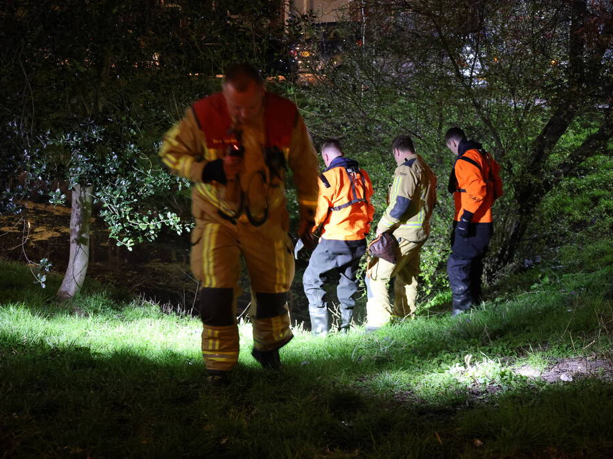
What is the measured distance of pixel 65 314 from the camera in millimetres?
7339

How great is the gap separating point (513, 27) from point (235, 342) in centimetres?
714

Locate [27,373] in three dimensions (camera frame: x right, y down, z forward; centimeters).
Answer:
(-173, 89, 417)

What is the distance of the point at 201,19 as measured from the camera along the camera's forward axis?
6.72 metres

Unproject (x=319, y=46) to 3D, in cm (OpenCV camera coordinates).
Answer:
(23, -314, 1152)

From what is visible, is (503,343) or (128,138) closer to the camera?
(503,343)

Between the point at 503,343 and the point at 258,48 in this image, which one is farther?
the point at 258,48

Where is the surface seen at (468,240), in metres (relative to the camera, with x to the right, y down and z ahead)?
(1.72, 0.12, 7.14)

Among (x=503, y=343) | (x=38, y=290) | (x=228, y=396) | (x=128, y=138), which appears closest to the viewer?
(x=228, y=396)

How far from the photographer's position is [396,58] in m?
10.7

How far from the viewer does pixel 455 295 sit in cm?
734

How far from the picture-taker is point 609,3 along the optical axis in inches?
355

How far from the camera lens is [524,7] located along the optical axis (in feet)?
31.8

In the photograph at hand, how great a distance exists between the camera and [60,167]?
635 centimetres

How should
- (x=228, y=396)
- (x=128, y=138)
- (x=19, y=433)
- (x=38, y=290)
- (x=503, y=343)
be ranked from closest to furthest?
1. (x=19, y=433)
2. (x=228, y=396)
3. (x=503, y=343)
4. (x=128, y=138)
5. (x=38, y=290)

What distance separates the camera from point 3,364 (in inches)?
174

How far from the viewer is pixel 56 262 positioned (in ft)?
47.6

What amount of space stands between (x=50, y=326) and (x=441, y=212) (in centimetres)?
640

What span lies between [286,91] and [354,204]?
2048mm

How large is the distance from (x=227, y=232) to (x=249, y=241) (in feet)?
0.56

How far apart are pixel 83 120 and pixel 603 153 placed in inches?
300

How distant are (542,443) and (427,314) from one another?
15.9ft

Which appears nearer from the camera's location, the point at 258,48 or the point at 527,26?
the point at 258,48
